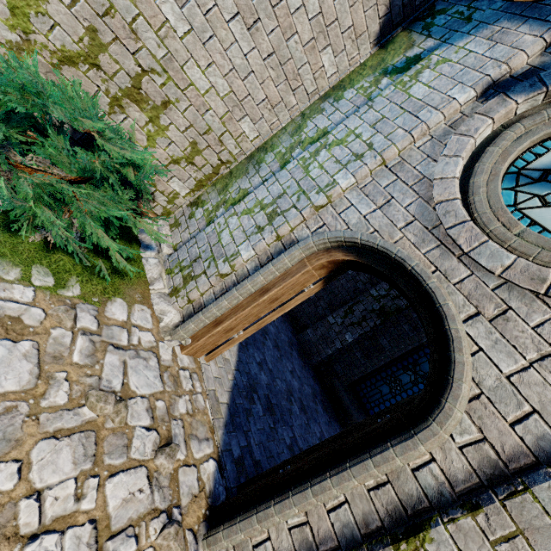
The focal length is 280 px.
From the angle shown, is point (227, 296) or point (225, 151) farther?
point (225, 151)

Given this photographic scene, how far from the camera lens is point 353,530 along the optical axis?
6.79 ft

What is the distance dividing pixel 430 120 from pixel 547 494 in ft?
10.9

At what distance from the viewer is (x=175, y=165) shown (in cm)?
444

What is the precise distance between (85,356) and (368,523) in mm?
2751

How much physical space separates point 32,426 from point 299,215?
309 cm

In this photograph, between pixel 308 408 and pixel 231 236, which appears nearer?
pixel 231 236

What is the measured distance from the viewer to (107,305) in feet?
10.2

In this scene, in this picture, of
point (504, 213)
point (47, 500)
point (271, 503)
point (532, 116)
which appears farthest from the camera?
point (532, 116)

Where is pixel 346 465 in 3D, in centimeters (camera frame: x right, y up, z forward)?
(56, -149, 216)

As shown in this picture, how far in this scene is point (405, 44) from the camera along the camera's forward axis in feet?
13.1

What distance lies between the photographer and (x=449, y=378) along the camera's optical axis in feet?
6.81

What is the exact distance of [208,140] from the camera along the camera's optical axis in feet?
14.3

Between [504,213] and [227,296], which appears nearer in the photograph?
[504,213]

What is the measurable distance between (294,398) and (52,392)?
4542mm

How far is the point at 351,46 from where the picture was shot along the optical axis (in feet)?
13.5

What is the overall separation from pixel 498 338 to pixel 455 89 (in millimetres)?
2732

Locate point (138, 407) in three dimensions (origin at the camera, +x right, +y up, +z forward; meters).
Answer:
(-1.33, -1.28, 2.66)

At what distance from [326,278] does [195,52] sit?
3.31 meters

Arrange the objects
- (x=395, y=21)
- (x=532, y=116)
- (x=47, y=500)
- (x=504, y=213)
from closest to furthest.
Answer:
(x=47, y=500)
(x=504, y=213)
(x=532, y=116)
(x=395, y=21)

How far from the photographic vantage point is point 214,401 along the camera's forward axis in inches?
142

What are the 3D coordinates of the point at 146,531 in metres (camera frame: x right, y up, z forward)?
(-0.99, -1.97, 2.12)

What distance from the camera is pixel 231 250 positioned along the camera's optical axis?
3.70 m
